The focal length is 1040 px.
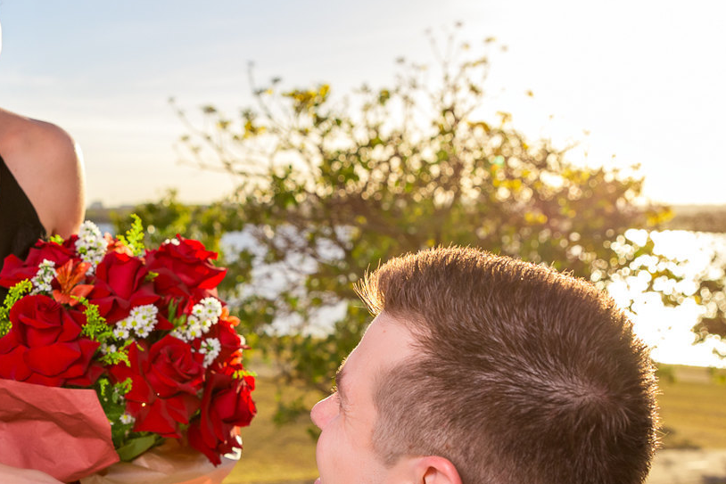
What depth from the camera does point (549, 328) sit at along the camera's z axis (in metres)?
1.49

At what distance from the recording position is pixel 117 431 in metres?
2.16

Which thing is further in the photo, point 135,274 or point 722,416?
point 722,416

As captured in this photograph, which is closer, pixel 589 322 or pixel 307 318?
pixel 589 322

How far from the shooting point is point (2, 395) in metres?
2.07

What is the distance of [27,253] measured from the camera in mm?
2769

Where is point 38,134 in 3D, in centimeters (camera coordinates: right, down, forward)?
(-92, -31, 293)

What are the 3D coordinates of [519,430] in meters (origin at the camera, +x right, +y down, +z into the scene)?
(0.21, 0.26, 1.44)

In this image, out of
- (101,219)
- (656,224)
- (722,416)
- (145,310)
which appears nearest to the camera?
(145,310)

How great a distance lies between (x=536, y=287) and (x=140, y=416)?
971 mm

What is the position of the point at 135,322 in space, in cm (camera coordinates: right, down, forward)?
(-48, 17, 215)

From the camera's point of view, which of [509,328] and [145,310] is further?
[145,310]

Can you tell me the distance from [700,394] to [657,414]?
1912 inches

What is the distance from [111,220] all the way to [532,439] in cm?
203

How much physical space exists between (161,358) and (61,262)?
332 mm

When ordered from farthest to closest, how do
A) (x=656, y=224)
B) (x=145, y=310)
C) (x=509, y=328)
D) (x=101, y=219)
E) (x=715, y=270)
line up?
(x=715, y=270), (x=656, y=224), (x=101, y=219), (x=145, y=310), (x=509, y=328)

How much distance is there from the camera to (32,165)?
2.87m

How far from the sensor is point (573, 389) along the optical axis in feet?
4.79

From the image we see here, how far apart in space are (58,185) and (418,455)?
1.77 meters

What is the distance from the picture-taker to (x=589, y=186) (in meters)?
8.44

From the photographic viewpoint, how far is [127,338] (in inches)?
85.3

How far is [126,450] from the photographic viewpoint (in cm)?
219

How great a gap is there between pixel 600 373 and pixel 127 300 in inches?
43.2
